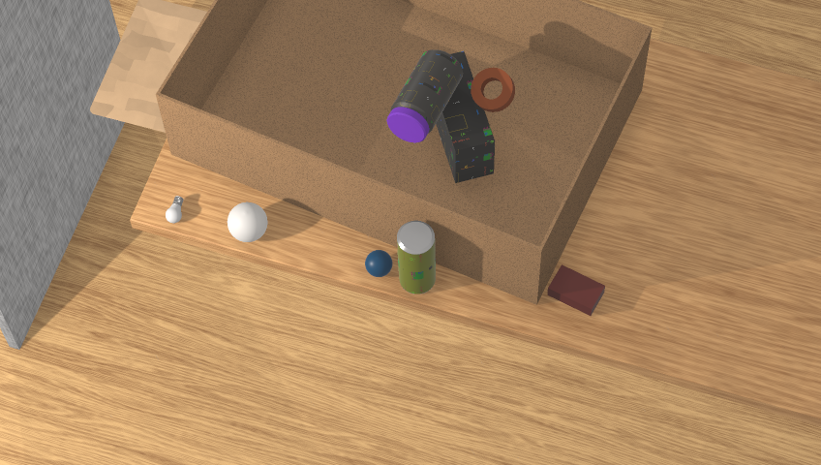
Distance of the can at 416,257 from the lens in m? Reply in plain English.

2.65 m from the camera.

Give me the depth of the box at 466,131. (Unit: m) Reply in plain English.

It's 2.77 m away.

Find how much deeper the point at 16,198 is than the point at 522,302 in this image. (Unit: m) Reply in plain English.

About 0.49 m.

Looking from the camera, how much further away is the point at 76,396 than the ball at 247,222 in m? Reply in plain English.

My estimate is 0.65 m.

